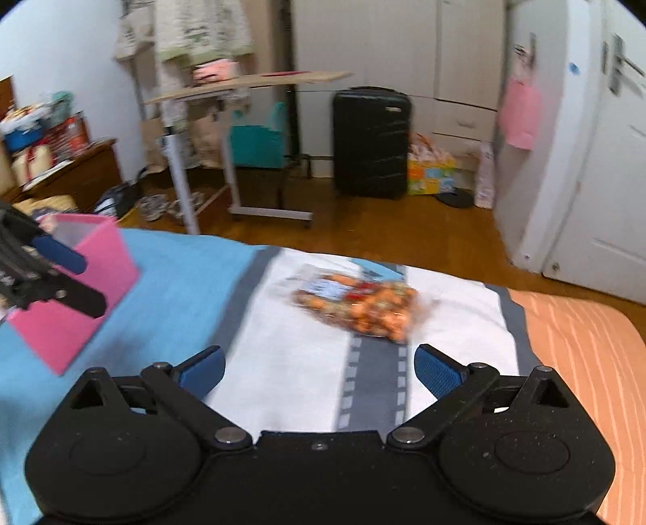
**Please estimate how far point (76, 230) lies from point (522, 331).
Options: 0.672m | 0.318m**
0.672m

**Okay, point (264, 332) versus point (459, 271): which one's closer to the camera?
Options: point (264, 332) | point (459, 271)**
point (264, 332)

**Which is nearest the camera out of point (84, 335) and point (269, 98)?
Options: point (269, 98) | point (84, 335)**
point (84, 335)

